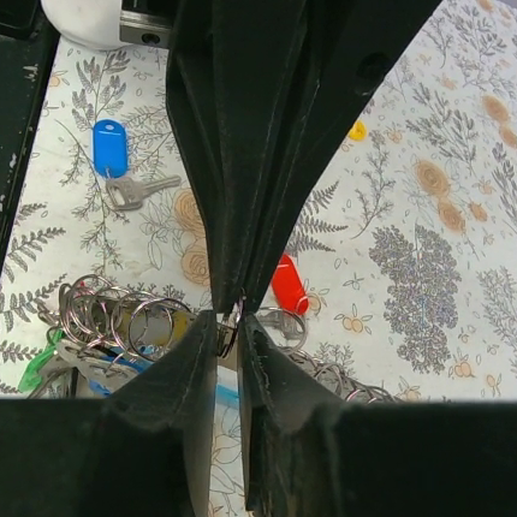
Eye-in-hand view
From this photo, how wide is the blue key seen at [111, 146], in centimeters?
about 2.1cm

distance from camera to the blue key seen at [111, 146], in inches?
about 12.3in

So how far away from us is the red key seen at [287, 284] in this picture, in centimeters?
about 31.5cm

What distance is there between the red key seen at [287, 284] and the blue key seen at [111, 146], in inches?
about 5.9in

